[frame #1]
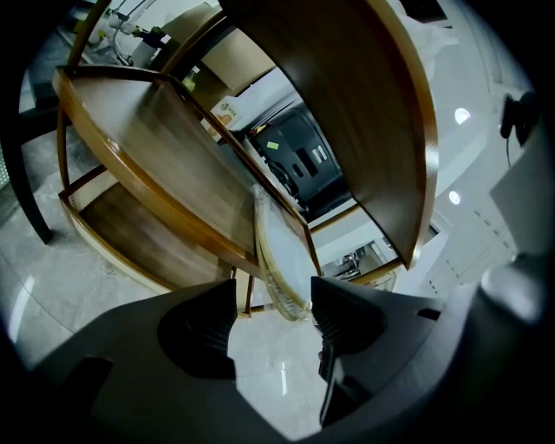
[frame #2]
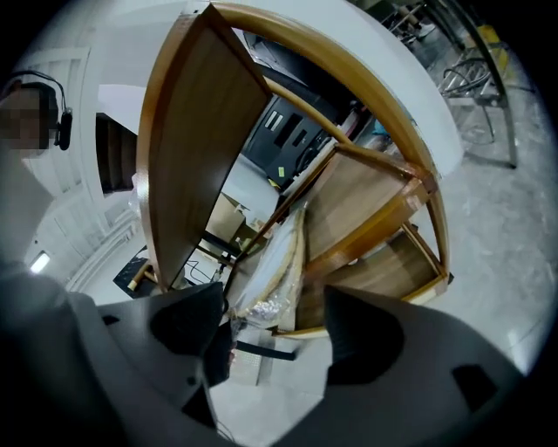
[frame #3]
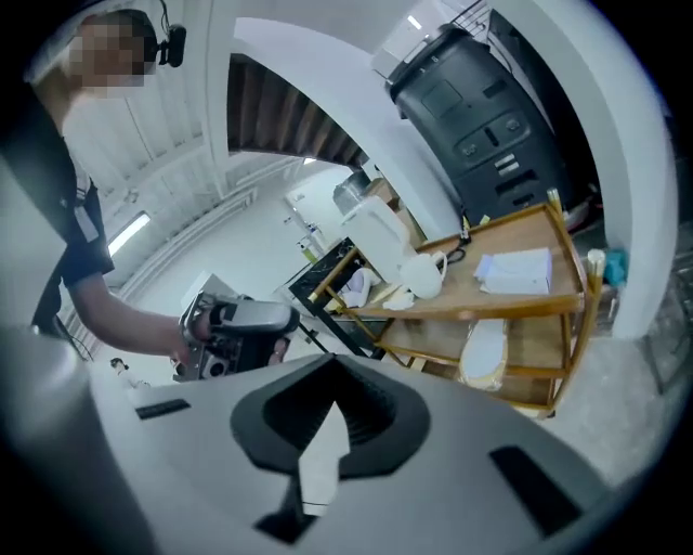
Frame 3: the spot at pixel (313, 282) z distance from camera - 620 millimetres.
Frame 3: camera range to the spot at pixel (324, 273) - 649 millimetres.
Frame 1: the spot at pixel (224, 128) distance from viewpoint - 278 millimetres.
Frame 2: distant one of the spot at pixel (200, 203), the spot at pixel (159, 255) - The spot at pixel (200, 203).
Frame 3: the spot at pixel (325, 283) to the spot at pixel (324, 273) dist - 47 millimetres.
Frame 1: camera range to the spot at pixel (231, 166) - 300 millimetres.
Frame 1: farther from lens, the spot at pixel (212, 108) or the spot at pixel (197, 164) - The spot at pixel (212, 108).
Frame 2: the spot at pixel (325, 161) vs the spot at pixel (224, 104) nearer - The spot at pixel (224, 104).
